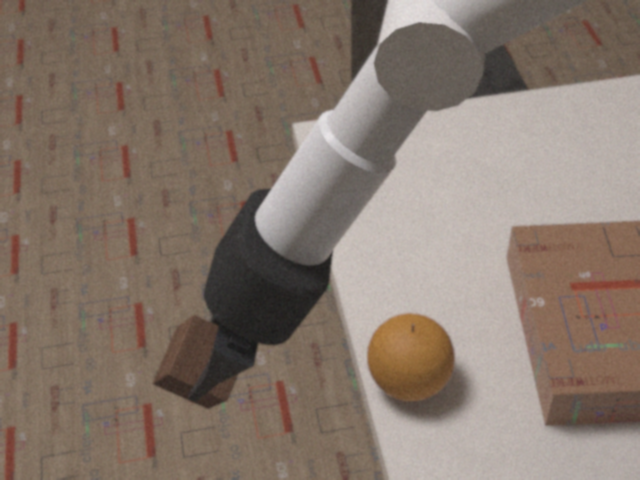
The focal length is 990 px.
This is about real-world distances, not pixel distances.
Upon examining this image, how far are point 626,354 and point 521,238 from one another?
0.545 ft

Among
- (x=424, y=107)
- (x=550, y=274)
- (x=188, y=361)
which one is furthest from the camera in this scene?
(x=550, y=274)

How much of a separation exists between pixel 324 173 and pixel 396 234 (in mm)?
572

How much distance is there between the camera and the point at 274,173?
2341 mm

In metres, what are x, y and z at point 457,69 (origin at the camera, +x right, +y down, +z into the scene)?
(0.065, -0.081, 0.471)

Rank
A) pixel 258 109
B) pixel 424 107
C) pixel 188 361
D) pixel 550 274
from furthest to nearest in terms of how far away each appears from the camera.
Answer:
pixel 258 109, pixel 550 274, pixel 188 361, pixel 424 107

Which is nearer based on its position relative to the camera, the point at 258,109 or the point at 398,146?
the point at 398,146

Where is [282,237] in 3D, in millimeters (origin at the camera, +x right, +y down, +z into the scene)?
(-21, -1, 548)

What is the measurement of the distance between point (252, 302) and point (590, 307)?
493mm

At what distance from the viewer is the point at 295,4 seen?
2832 millimetres

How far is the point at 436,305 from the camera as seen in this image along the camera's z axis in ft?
3.333

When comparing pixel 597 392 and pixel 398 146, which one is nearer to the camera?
pixel 398 146

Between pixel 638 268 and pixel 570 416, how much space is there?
17.5cm

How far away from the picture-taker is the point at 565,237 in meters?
1.008

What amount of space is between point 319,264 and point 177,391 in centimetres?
14.3

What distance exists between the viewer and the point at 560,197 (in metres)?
1.122

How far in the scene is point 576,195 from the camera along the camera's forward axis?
1.123m

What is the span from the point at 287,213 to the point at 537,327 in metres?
0.457

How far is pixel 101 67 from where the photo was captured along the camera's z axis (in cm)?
264.3

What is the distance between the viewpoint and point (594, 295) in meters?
0.955

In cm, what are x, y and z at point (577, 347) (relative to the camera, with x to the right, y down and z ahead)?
(23.7, 9.9, 91.2)

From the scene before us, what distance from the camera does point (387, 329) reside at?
90.7 cm
